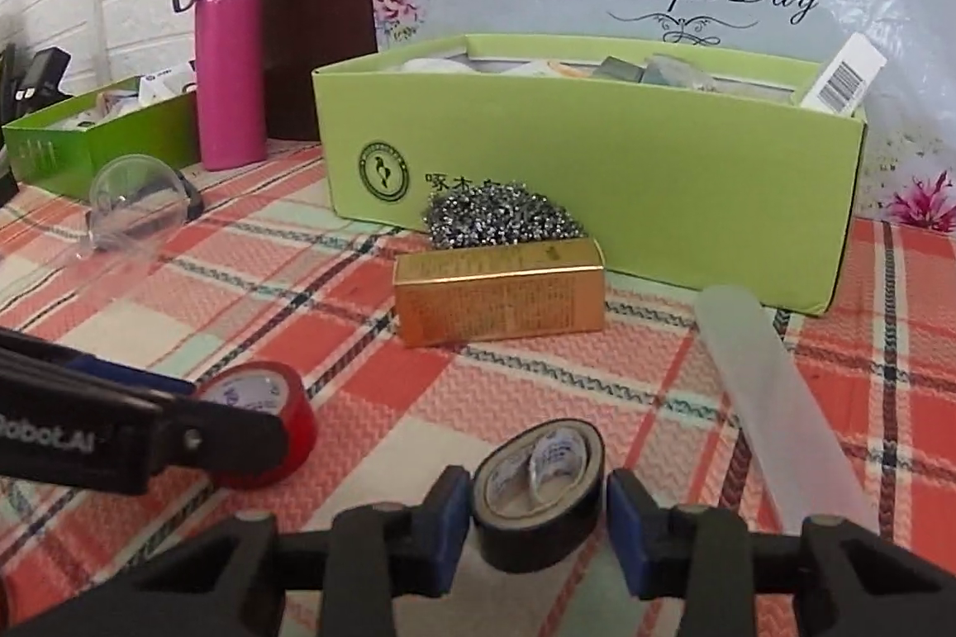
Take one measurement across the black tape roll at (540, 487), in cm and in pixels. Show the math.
Physical size ≈ 3.5 cm
Edges: (538, 425), (538, 569)
Size in pixels = 569 - 425 = 144 px
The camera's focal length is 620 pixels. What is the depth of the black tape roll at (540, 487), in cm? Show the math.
Depth = focal length * physical size / size in pixels = 620 * 3.5 / 144 = 15.1 cm
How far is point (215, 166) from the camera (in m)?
0.48
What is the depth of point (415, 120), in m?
0.29
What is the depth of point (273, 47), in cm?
50.6
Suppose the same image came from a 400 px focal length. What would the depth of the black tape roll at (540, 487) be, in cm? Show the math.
Depth = focal length * physical size / size in pixels = 400 * 3.5 / 144 = 9.7 cm
